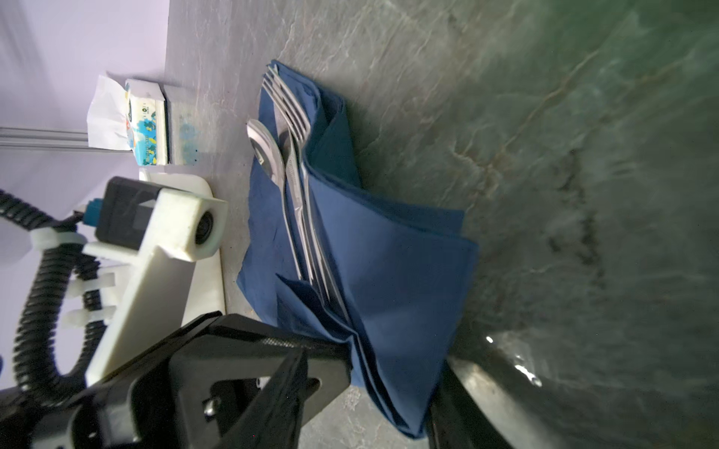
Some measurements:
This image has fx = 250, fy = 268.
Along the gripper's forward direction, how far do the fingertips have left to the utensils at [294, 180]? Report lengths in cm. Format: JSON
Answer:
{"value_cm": 10.0}
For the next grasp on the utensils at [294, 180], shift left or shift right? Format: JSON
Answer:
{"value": "left"}
